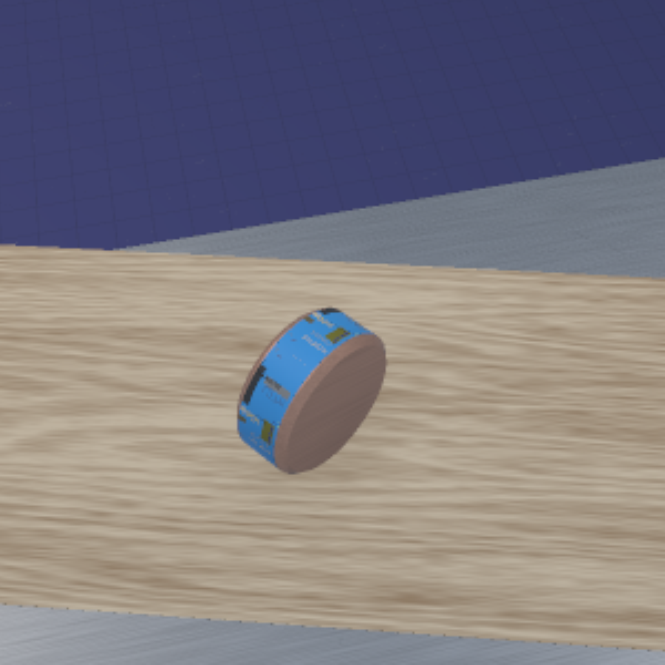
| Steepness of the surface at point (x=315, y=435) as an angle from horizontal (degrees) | 90 |
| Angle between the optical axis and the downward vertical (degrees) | 38 |
